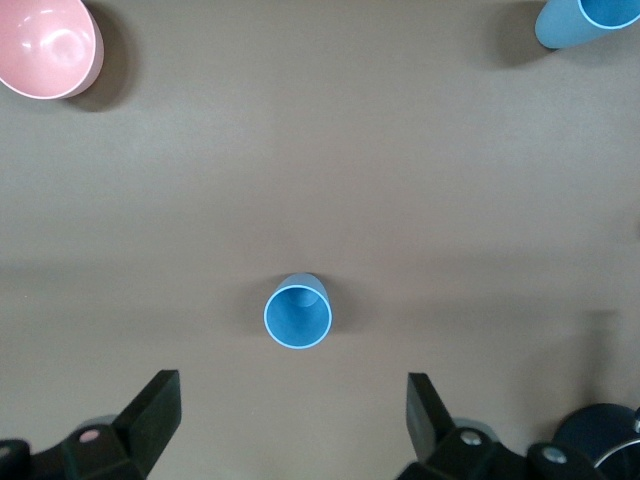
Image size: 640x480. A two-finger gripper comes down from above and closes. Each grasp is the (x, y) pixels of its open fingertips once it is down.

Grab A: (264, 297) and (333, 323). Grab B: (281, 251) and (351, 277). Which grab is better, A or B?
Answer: A

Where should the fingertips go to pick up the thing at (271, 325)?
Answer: [[262, 303], [335, 317]]

